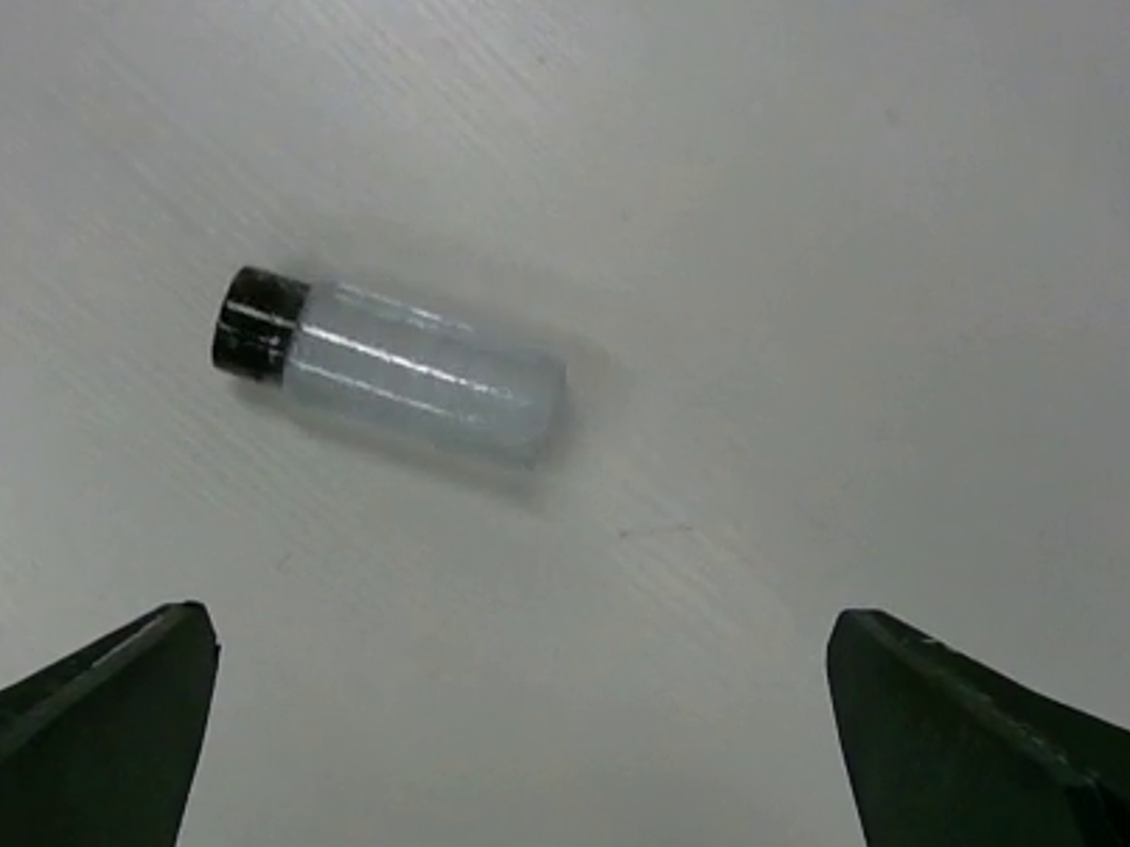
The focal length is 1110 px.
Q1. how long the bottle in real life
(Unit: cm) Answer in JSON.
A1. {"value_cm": 9}

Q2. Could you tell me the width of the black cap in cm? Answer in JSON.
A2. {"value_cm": 2}

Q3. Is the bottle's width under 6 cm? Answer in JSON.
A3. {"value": true}

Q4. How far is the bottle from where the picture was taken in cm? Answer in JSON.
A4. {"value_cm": 28}

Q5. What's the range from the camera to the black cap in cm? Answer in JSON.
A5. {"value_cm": 28}

